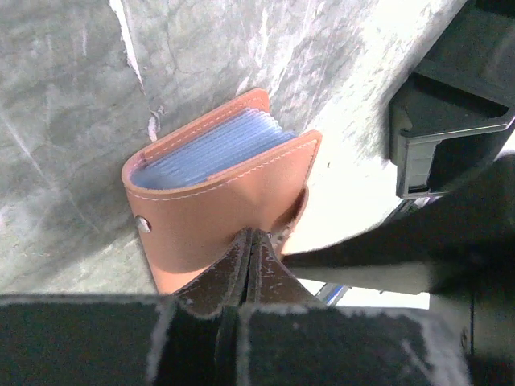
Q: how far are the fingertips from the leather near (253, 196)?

about 23 mm

